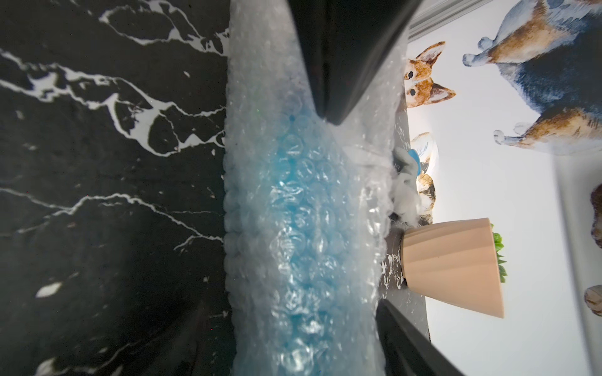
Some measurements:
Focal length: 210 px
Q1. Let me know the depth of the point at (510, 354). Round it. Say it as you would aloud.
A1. forty-four centimetres

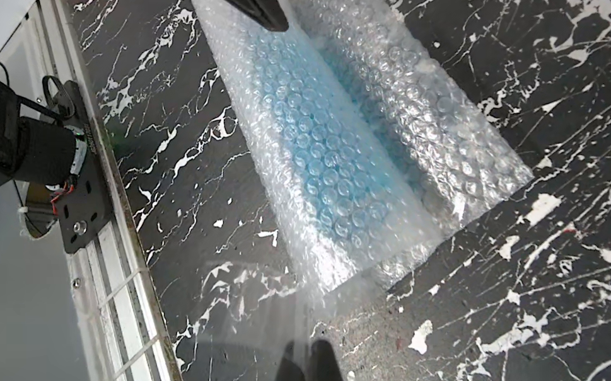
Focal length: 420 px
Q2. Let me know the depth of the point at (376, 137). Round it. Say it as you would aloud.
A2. twenty-eight centimetres

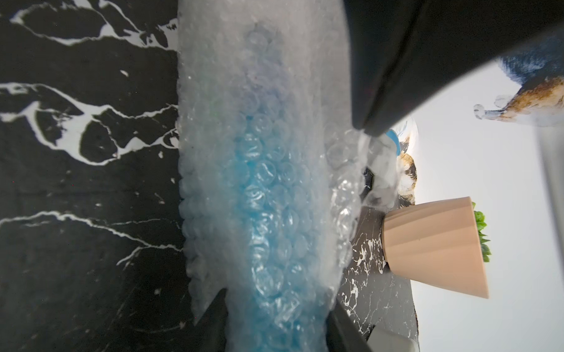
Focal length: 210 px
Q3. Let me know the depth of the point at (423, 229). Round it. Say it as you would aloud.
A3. thirty-two centimetres

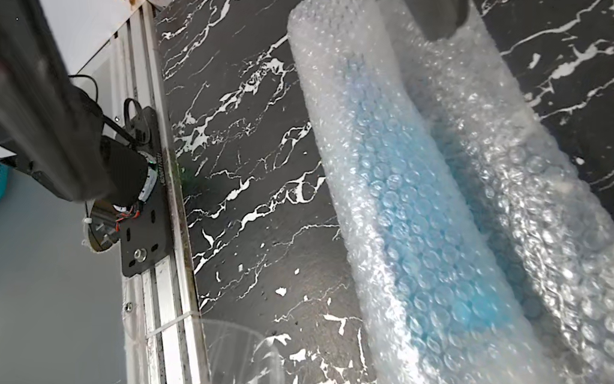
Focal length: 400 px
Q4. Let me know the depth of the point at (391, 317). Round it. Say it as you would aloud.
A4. twenty-two centimetres

